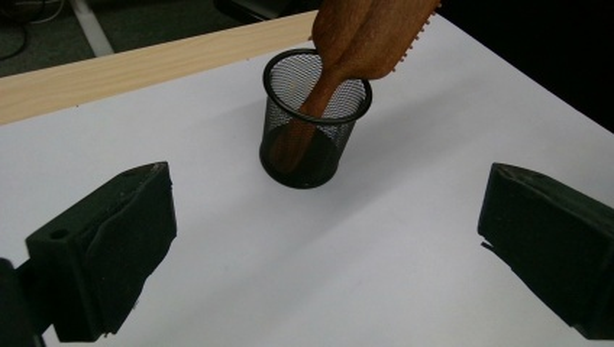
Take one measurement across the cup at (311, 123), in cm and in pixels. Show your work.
Physical size ≈ 7.4 cm
Opposite edges: (269, 101), (347, 142)
Size in the image = √((347 − 269)² + (142 − 101)²) = 88 px
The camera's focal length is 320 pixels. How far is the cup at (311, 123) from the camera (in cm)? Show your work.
Depth = focal length × physical size ÷ size in the image = 320 × 7.4 ÷ 88 = 26.9 cm
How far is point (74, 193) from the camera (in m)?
0.266
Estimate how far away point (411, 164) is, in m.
0.354
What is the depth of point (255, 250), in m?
0.266
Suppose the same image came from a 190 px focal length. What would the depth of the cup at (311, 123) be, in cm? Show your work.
Depth = focal length × physical size ÷ size in the image = 190 × 7.4 ÷ 88 = 16.0 cm
